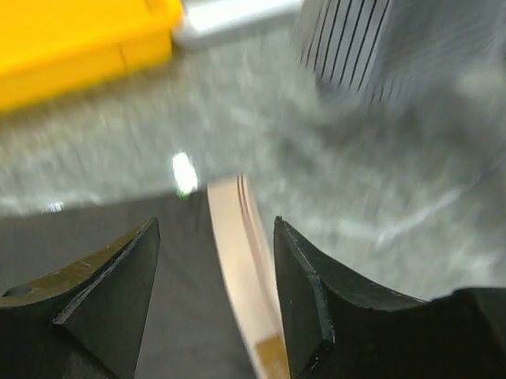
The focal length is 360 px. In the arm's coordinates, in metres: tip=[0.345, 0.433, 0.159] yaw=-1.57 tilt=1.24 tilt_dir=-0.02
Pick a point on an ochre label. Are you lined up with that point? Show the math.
Ochre label: pixel (271, 351)
Spot straight below the gripper: (214, 272)
Error right in the image ~ 0.044 m
Error up in the image ~ -0.059 m
Image right, in the arm's axes = (cos(yaw), sin(yaw)) = (cos(-1.57), sin(-1.57)) = (0.001, -1.000)
Image up, in the arm's axes = (-sin(yaw), cos(yaw)) = (1.000, 0.001)
Move = error right * image right + error up * image up = 0.044 * (0.001, -1.000) + (-0.059) * (1.000, 0.001) = (-0.059, -0.044) m
New position = tip + move = (0.345, 0.433) + (-0.059, -0.044) = (0.286, 0.389) m
Distance to move = sqrt((-0.059)**2 + (-0.044)**2) = 0.074 m
Lined up (within 0.02 m)? 0.074 >= 0.02, so no
